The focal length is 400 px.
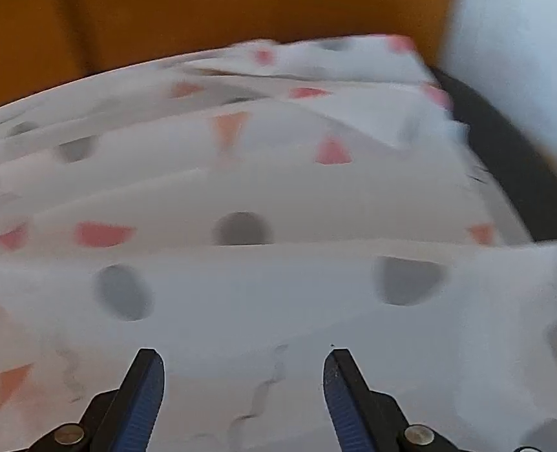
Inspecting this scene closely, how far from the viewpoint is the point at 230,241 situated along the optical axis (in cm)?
23.6

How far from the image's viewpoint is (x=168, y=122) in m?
0.251

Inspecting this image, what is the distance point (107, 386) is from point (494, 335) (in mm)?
188

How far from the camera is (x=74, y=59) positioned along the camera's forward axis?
0.991ft

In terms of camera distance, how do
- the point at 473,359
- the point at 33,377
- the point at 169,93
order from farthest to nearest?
the point at 169,93
the point at 33,377
the point at 473,359

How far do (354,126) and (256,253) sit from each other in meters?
0.133

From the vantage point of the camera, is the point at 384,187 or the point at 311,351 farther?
the point at 384,187

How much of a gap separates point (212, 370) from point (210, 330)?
0.021 meters

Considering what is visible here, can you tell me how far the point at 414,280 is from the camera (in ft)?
0.538

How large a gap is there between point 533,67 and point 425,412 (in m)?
0.331

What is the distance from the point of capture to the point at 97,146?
0.239 meters

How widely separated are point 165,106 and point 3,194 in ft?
0.482

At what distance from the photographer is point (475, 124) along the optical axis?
325 millimetres

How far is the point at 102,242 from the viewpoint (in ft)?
0.744

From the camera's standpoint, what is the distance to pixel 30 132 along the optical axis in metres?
0.291

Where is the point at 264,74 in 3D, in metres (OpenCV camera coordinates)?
(-0.009, -0.119, 0.298)

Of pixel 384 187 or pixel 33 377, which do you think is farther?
pixel 384 187

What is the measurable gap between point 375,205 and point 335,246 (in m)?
0.084

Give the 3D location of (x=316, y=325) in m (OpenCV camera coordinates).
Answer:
(0.018, 0.044, 0.174)

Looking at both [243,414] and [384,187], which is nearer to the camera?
[243,414]

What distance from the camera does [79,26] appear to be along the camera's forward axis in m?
0.281

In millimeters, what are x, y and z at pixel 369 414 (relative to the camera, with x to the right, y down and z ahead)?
(22, 43, 82)

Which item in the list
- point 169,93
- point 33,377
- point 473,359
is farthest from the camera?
point 169,93
